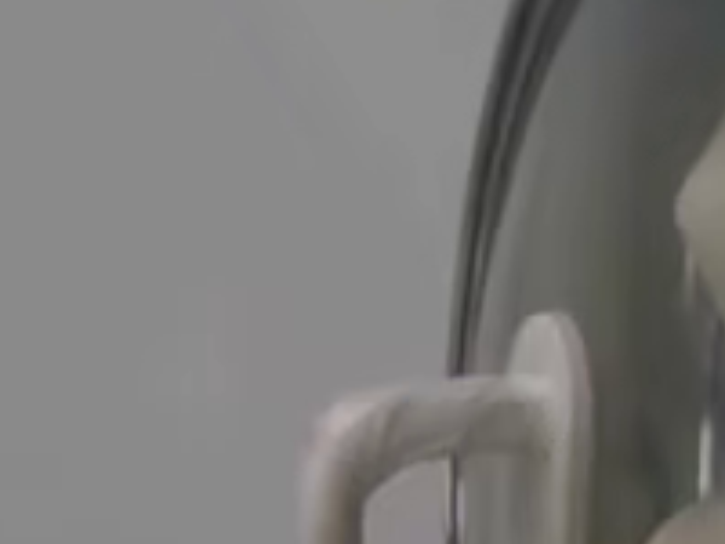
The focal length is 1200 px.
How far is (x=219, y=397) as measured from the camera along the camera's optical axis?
1.756 feet

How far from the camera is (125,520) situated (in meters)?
0.516

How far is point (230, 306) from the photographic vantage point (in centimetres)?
54.4

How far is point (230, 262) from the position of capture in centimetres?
54.7

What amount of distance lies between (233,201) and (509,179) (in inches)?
9.98

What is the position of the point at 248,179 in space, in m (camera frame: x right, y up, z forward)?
(-0.054, 0.042, 0.556)

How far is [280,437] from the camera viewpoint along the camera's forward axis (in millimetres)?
539

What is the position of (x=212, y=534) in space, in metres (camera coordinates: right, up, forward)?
(-0.068, -0.117, 0.523)

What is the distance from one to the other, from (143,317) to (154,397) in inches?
1.44

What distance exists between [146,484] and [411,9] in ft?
0.839

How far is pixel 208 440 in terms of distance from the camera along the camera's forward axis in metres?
0.531

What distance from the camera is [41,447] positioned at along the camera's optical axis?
0.513m

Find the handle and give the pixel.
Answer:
[556, 469]

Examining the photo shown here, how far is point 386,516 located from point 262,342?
9.8cm

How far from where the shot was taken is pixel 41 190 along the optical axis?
0.533 m
